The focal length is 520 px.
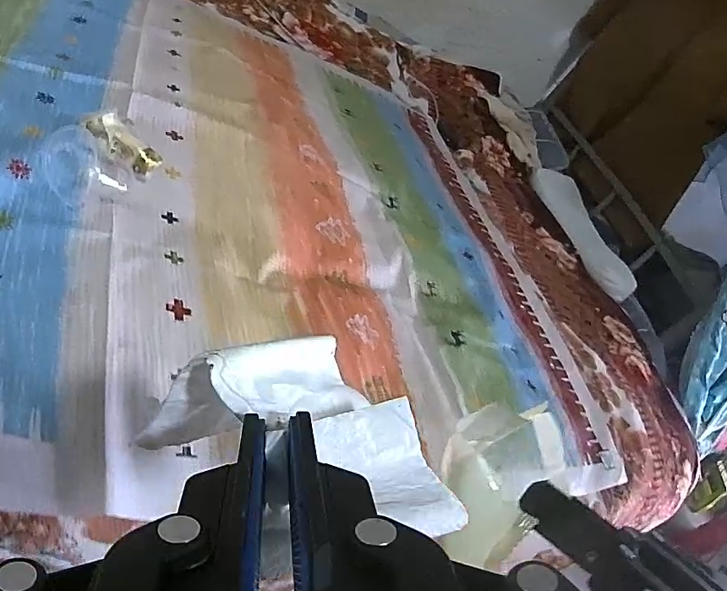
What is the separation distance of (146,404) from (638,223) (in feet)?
4.10

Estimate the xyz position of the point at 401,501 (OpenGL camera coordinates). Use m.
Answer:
(0.013, -0.059, -0.142)

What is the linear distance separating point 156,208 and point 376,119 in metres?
0.61

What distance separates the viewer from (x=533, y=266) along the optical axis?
96.8 cm

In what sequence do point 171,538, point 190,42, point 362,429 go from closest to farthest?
point 171,538, point 362,429, point 190,42

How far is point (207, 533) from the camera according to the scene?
0.07 meters

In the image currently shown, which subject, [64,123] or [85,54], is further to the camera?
[85,54]

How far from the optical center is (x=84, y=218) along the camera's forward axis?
14.45 inches

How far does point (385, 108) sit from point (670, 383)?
0.83 metres

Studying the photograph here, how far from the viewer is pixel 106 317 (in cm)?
32.2

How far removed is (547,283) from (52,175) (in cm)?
84.5

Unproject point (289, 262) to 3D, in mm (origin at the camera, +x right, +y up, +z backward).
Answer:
(-71, 32, -501)

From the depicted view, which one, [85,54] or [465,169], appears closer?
[85,54]

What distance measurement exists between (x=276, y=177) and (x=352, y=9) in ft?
2.80

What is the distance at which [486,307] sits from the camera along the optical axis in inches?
28.04

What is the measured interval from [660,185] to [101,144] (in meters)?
1.25

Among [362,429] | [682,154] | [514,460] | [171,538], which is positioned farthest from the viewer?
[682,154]

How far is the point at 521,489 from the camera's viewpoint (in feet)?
0.60

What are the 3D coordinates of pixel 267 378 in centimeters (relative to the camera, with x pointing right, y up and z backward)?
(-2.9, -2.6, -15.8)

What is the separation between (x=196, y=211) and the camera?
1.505 ft

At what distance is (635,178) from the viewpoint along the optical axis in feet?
4.00

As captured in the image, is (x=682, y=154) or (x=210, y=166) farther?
(x=682, y=154)

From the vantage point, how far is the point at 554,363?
745 mm
